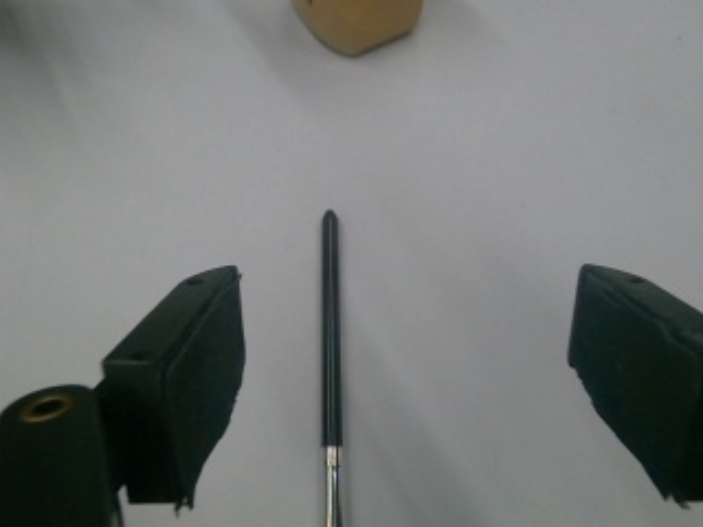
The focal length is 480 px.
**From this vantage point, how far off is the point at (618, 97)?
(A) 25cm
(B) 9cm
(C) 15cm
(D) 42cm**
A

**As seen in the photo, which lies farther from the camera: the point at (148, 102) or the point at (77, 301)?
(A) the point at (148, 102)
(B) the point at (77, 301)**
A

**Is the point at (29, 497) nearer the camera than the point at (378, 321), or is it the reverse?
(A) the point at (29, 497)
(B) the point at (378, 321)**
A

